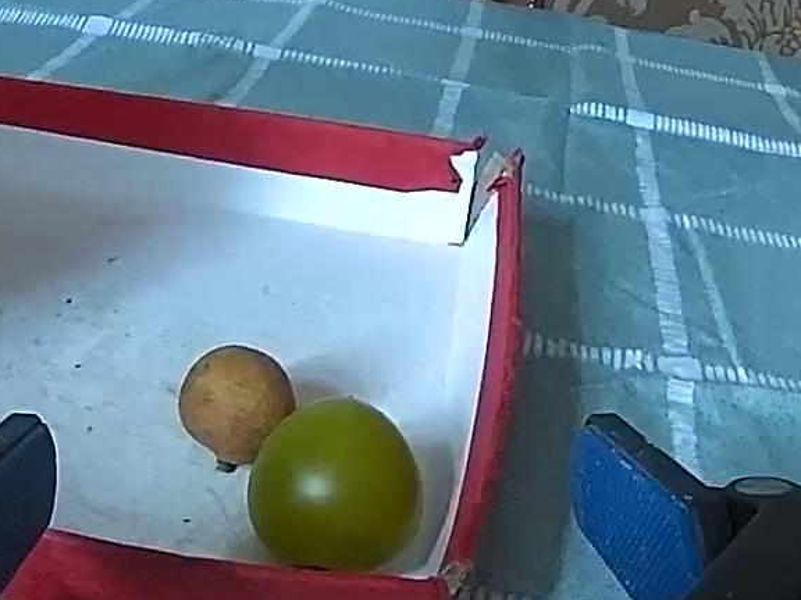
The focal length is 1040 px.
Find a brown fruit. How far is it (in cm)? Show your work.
Location: (234, 402)
Edges: (196, 440), (274, 358)
Size in the image = √((274 - 196)² + (440 - 358)²) = 113 px
Actual size ≈ 2.5 cm
Distance from the camera = focal length × actual size / size in the image = 1040 × 2.5 / 113 = 23.0 cm
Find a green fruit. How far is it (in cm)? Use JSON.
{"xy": [335, 485], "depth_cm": 18.8}
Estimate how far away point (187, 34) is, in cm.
51.1
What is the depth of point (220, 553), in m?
0.20
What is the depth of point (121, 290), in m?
0.29
